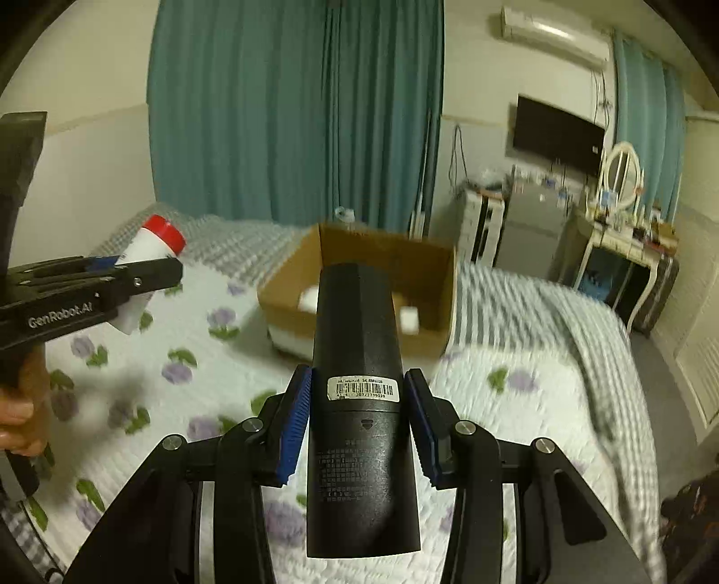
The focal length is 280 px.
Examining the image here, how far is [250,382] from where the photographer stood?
1.071 feet

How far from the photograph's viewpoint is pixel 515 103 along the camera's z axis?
1.344 meters

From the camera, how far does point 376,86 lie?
165.8cm

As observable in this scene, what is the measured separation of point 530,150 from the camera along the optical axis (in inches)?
57.04

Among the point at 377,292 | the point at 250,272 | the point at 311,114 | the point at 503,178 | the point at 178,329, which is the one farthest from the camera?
the point at 311,114

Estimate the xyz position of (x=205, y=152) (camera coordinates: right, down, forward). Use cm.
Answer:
(-72.3, -70.2, 102.3)

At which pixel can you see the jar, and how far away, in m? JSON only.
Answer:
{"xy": [155, 247], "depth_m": 0.134}

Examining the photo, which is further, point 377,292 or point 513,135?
point 513,135

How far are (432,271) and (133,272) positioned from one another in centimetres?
38.4

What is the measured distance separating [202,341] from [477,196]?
1610 mm

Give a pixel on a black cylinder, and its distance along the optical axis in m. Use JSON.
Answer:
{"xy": [357, 382], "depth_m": 0.100}

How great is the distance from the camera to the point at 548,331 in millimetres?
375

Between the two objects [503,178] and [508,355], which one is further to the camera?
[503,178]

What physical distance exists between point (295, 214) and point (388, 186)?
30.27 inches

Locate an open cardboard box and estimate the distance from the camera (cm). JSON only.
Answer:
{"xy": [431, 274], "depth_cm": 42.1}

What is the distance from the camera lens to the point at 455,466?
0.063 m

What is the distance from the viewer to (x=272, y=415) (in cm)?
8.1

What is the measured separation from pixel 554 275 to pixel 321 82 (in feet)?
7.717

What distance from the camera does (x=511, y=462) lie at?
61 millimetres

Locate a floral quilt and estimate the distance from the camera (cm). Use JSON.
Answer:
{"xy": [157, 359], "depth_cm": 31.2}

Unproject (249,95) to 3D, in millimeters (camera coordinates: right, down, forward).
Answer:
(-588, -1104, 1100)
